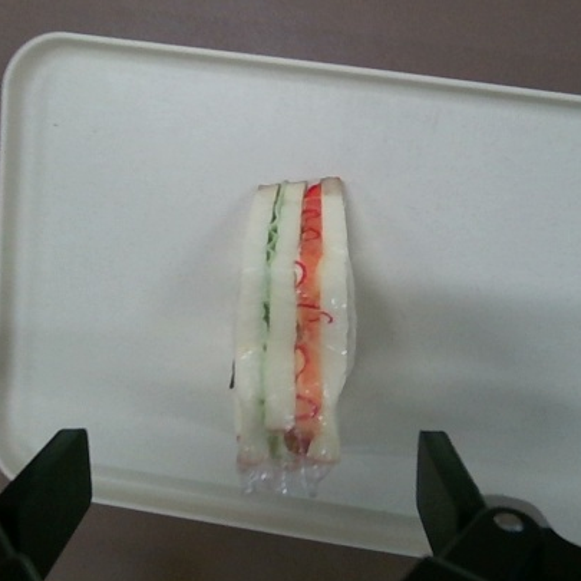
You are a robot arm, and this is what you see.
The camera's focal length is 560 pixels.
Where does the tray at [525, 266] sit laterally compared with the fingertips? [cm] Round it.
Estimate: 14 cm right.
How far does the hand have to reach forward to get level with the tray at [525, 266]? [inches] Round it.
6 in in the pointing direction.
